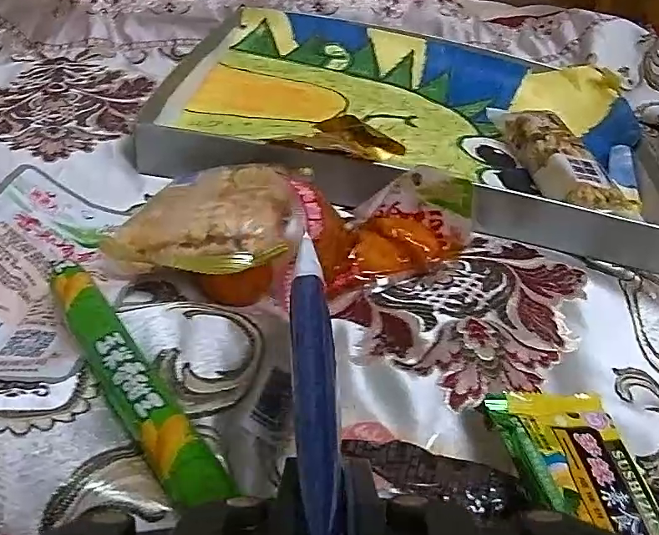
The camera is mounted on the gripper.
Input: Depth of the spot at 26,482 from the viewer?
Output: 155mm
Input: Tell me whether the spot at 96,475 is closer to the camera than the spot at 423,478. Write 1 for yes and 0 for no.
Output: 1
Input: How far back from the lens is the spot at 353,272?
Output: 286mm
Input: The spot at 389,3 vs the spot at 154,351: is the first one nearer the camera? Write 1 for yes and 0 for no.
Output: 0
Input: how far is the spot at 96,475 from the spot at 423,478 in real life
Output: 109mm
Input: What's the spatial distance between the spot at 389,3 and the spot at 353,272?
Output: 383mm
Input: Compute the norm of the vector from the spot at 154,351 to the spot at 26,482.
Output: 69mm
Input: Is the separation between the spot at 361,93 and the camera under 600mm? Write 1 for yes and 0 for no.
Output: 1
